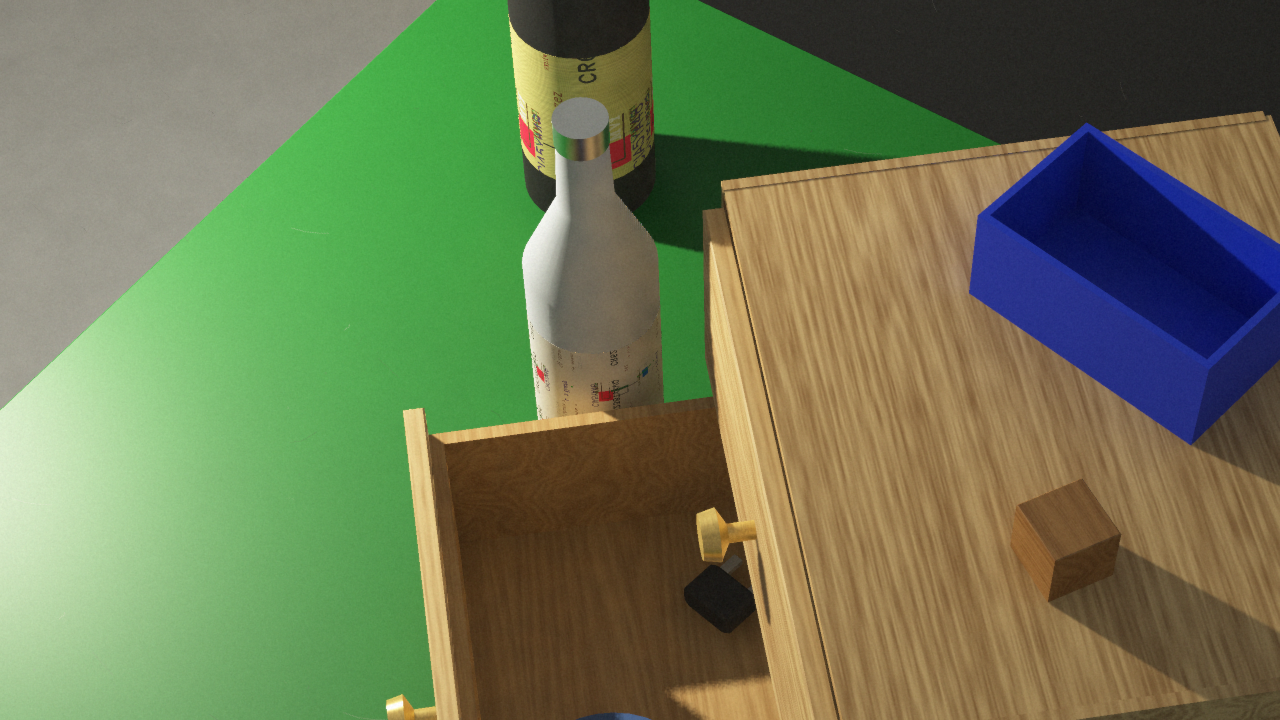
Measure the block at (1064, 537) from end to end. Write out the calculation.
Physical size ≈ 4.7 cm
Endpoints: (1045, 493), (1085, 586)
Apparent size = √((1085 − 1045)² + (586 − 493)²) = 101 px
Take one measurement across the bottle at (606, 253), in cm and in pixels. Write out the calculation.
Physical size ≈ 7.5 cm
Endpoints: (522, 262), (656, 248)
Apparent size = √((656 − 522)² + (262 − 248)²) = 135 px
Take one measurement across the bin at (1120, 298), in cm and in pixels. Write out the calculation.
Physical size ≈ 10.2 cm
Endpoints: (1075, 365), (1195, 191)
Apparent size = √((1195 − 1075)² + (365 − 191)²) = 211 px
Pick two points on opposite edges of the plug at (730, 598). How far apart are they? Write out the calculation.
Physical size ≈ 3.7 cm
Endpoints: (704, 570), (746, 616)
Apparent size = √((746 − 704)² + (616 − 570)²) = 62 px
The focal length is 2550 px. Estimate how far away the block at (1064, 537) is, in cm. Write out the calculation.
Distance from the camera = focal length × physical size ÷ apparent size = 2550 × 4.7 ÷ 101 = 118.7 cm
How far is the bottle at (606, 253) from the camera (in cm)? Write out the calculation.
Distance from the camera = focal length × physical size ÷ apparent size = 2550 × 7.5 ÷ 135 = 141.7 cm
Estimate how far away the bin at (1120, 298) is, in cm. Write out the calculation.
Distance from the camera = focal length × physical size ÷ apparent size = 2550 × 10.2 ÷ 211 = 123.3 cm
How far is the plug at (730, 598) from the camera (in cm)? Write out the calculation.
Distance from the camera = focal length × physical size ÷ apparent size = 2550 × 3.7 ÷ 62 = 152.2 cm
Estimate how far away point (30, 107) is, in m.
3.009
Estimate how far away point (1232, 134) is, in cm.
133.9
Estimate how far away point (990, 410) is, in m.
1.233
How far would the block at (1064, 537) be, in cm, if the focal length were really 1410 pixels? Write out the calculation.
Distance from the camera = focal length × physical size ÷ apparent size = 1410 × 4.7 ÷ 101 = 65.6 cm
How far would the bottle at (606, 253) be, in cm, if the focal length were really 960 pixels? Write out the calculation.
Distance from the camera = focal length × physical size ÷ apparent size = 960 × 7.5 ÷ 135 = 53.3 cm
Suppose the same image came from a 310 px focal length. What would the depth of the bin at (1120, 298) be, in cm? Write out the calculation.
Distance from the camera = focal length × physical size ÷ apparent size = 310 × 10.2 ÷ 211 = 15.0 cm
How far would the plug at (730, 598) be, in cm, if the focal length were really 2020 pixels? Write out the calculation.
Distance from the camera = focal length × physical size ÷ apparent size = 2020 × 3.7 ÷ 62 = 120.5 cm
